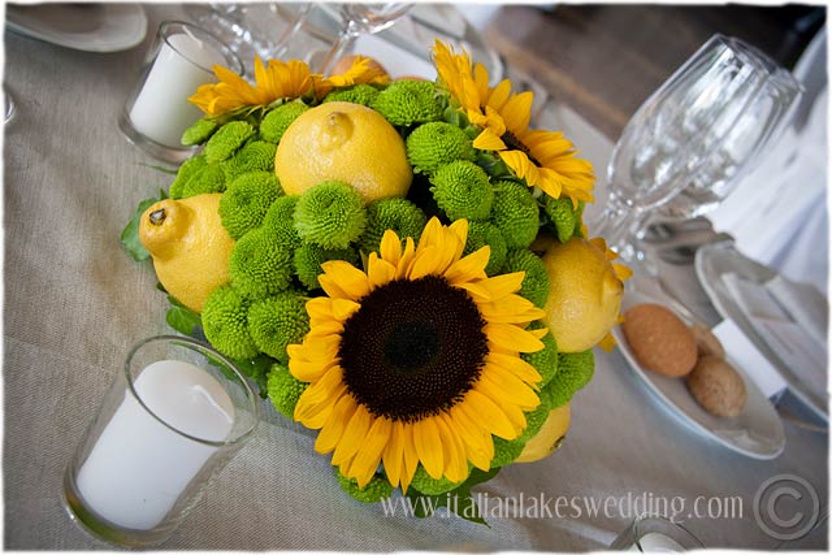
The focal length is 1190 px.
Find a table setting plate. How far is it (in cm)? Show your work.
Position in the image: (732, 311)
Endpoints: (705, 246), (824, 421)
Size in the image = √((824 - 705)² + (421 - 246)²) = 212 px
True size ≈ 14.8 cm
Depth = focal length · true size / size in the image = 1190 · 14.8 / 212 = 83.1 cm
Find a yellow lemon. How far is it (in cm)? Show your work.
Position in the image: (343, 152)
Endpoints: (278, 144), (410, 164)
Size in the image = √((410 - 278)² + (164 - 144)²) = 134 px
True size ≈ 5.8 cm
Depth = focal length · true size / size in the image = 1190 · 5.8 / 134 = 51.5 cm
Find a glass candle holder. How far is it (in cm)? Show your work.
Position in the image: (157, 439)
Endpoints: (92, 533), (217, 354)
Size in the image = √((217 - 92)² + (533 - 354)²) = 218 px
True size ≈ 9.0 cm
Depth = focal length · true size / size in the image = 1190 · 9.0 / 218 = 49.1 cm
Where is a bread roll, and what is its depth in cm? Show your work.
Position in the image: (659, 339)
Endpoints: (629, 309), (692, 369)
Size in the image = √((692 - 629)² + (369 - 309)²) = 87 px
True size ≈ 5.1 cm
Depth = focal length · true size / size in the image = 1190 · 5.1 / 87 = 69.8 cm
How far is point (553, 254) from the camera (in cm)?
55.3
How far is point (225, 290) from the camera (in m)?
0.523
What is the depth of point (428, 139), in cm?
52.7
